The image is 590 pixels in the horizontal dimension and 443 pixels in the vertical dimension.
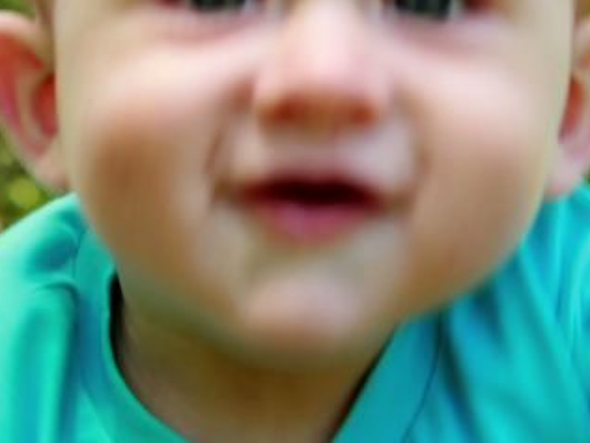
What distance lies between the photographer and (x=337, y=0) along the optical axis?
44.0 inches

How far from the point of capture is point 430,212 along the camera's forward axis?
1.17 meters

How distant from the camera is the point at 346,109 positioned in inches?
43.5

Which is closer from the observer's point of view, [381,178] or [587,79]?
[381,178]

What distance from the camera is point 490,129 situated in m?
1.18

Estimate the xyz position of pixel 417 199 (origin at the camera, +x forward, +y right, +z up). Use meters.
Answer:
(1.16, 0.07, 0.01)

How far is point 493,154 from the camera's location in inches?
46.5

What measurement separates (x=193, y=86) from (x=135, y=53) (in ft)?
0.18

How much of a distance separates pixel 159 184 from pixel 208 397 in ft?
0.83

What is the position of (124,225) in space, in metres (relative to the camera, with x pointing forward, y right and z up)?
(1.19, -0.11, 0.00)

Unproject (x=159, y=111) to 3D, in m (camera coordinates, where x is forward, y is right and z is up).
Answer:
(1.14, -0.08, 0.07)

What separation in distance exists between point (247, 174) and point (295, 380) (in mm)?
284

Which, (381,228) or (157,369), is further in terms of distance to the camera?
(157,369)

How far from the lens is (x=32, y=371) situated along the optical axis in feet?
4.47

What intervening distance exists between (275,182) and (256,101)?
6 cm

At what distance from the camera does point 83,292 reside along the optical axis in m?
1.42

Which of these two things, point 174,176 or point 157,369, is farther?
point 157,369

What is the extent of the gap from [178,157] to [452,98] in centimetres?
16

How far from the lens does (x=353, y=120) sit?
3.66 ft

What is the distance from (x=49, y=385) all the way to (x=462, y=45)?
39 centimetres

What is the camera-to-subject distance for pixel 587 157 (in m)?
1.37
